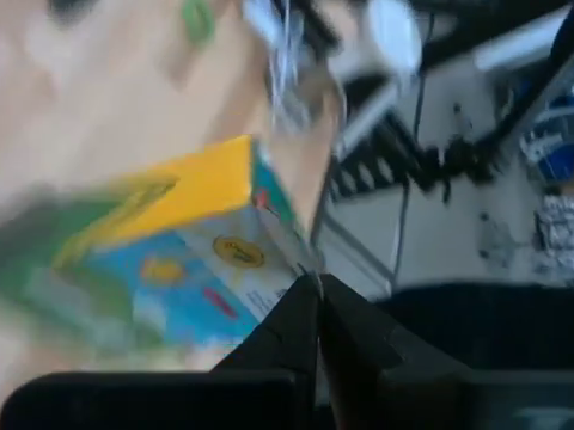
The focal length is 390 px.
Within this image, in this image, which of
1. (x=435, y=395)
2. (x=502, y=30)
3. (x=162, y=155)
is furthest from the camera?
(x=502, y=30)

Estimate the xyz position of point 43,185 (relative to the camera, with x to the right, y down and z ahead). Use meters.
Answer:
(-0.187, -0.022, 0.294)

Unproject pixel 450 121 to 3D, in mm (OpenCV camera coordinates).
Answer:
(1441, -828, 3426)

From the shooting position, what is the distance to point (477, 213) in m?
3.57

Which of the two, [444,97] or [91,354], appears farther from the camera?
[444,97]

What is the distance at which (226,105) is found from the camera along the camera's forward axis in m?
0.45

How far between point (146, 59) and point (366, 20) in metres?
0.23

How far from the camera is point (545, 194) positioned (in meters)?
3.96

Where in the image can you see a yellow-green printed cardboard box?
(156, 256)

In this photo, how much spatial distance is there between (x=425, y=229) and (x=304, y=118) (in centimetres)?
239.3

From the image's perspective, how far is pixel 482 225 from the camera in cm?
358.6

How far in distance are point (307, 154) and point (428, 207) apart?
250.6 centimetres

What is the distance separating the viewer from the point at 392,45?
411mm

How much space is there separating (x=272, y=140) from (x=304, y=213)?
10.3cm

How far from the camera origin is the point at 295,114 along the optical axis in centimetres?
52.2

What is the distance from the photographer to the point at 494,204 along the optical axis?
3.83 m

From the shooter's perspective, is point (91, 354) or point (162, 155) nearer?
point (91, 354)

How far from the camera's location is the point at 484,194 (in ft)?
12.44
